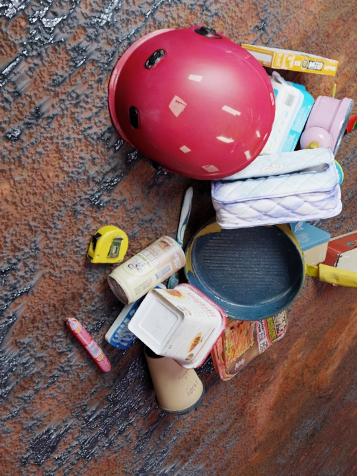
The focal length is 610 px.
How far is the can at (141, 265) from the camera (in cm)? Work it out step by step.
Edges: (113, 292), (181, 246)
Physical size parallel to the image plane ≈ 12.7 cm
Apparent size = √((181 - 113)² + (292 - 246)²) = 82 px
Depth = focal length · physical size / apparent size = 610 · 12.7 / 82 = 94.5 cm
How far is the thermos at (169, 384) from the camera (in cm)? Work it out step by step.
Edges: (146, 346), (164, 411)
Physical size parallel to the image plane ≈ 11.9 cm
Apparent size = √((164 - 146)² + (411 - 346)²) = 67 px
Depth = focal length · physical size / apparent size = 610 · 11.9 / 67 = 108.3 cm
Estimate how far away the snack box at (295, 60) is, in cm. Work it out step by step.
Edges: (244, 49), (338, 62)
Physical size parallel to the image plane ≈ 14.6 cm
Apparent size = √((338 - 244)² + (62 - 49)²) = 95 px
Depth = focal length · physical size / apparent size = 610 · 14.6 / 95 = 93.7 cm
